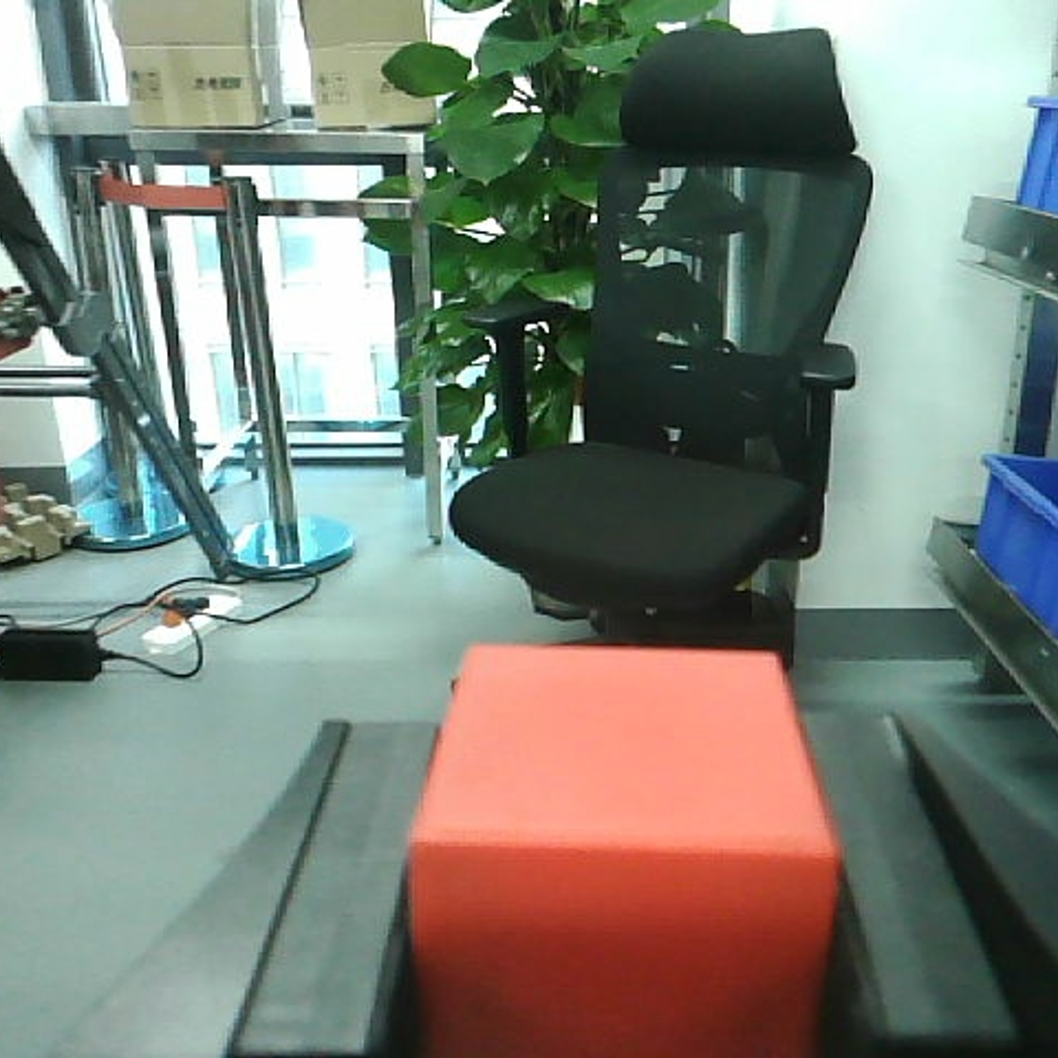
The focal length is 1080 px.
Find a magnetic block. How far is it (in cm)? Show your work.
Location: (627, 854)
Edges: (411, 851), (838, 851)
Size in pixels = 838 − 411 = 427 px
Actual size ≈ 3.1 cm
Distance = focal length × actual size ÷ size in pixels = 1080 × 3.1 ÷ 427 = 7.8 cm
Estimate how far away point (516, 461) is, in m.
1.861
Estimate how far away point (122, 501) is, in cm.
267.4
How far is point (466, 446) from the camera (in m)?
2.682
